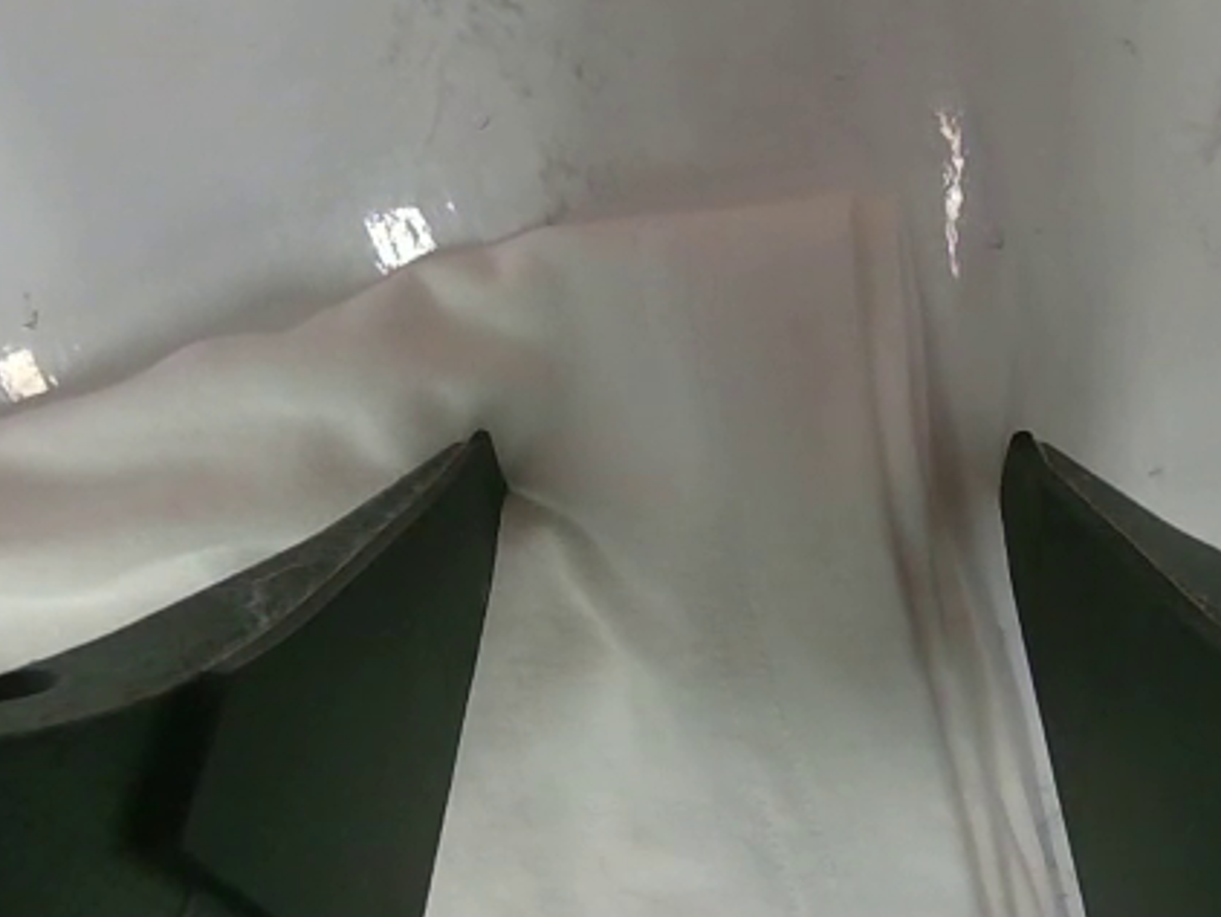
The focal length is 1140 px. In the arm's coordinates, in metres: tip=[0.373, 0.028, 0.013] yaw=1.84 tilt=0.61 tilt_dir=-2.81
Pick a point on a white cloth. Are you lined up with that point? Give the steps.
White cloth: at (745, 788)
Going straight down, the gripper lands at: (749, 461)
Offset right in the picture ~ -0.001 m
Offset up in the picture ~ -0.053 m
Picture right, in the arm's axes = (cos(yaw), sin(yaw)) = (cos(1.84), sin(1.84)) = (-0.266, 0.964)
Picture up, in the arm's axes = (-sin(yaw), cos(yaw)) = (-0.964, -0.266)
Move = offset right * picture right + offset up * picture up = -0.001 * (-0.266, 0.964) + (-0.053) * (-0.964, -0.266) = (0.051, 0.013) m
Goal = tip + move = (0.373, 0.028) + (0.051, 0.013) = (0.424, 0.041) m
Distance to move = sqrt(0.051**2 + 0.013**2) = 0.053 m
Lined up (within 0.02 m)? 0.053 >= 0.02, so no
